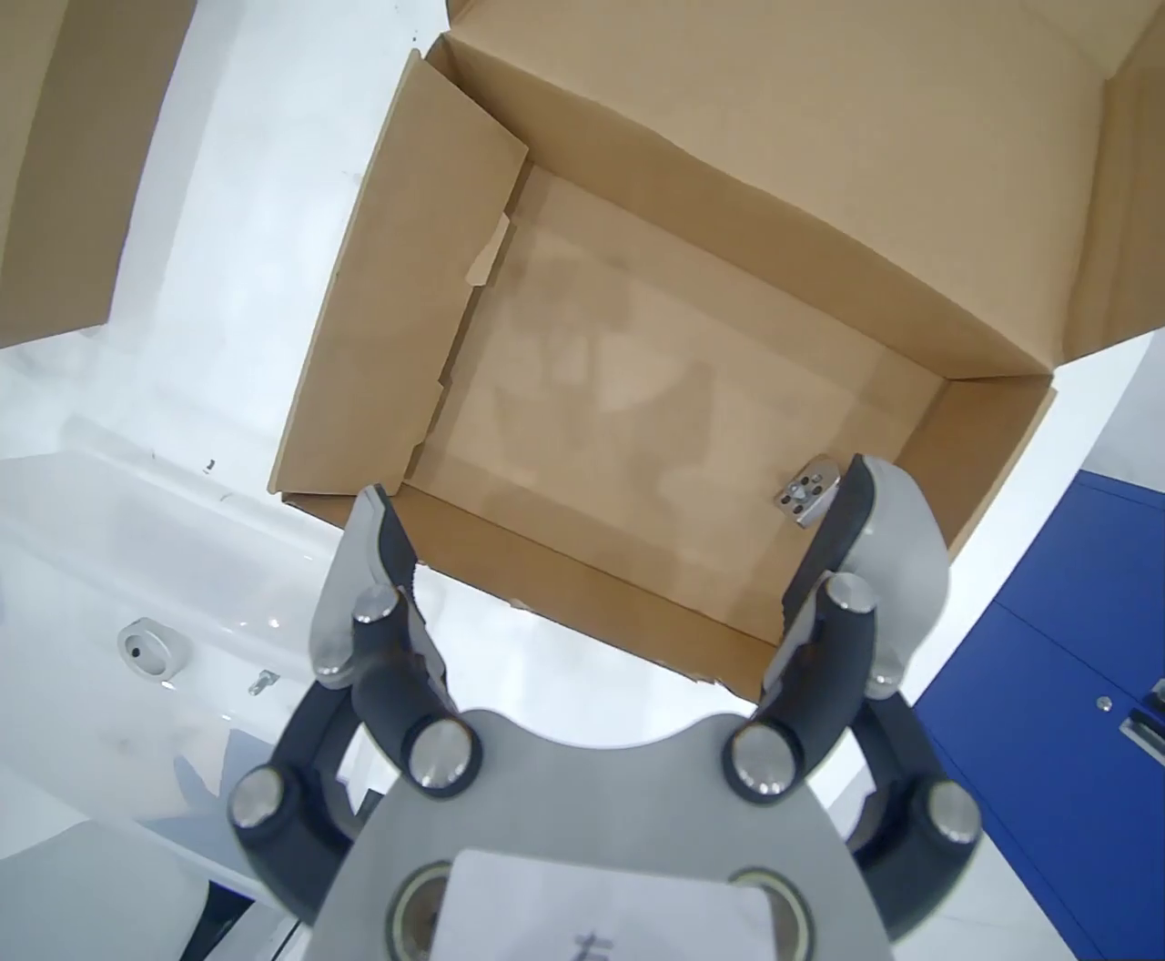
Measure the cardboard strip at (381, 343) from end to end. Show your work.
Physical size ≈ 19.7 cm
Endpoints: (329, 492), (468, 100)
Size in pixels = √((468 − 329)² + (492 − 100)²) = 416 px
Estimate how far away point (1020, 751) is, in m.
0.659
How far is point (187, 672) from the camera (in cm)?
31.1
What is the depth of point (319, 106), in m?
0.225
